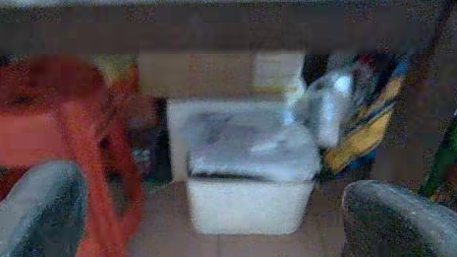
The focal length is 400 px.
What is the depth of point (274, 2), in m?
0.482
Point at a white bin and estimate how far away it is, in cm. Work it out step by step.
Pixel: (227, 206)
Endpoints: (190, 205), (305, 208)
Size in the image = sqrt((305 - 190)^2 + (208 - 205)^2) = 115 px
Actual size: about 29.2 cm
Distance = focal length * actual size / size in the image = 400 * 29.2 / 115 = 101.6 cm
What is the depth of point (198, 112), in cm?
109.9
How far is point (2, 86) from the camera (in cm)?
83.9
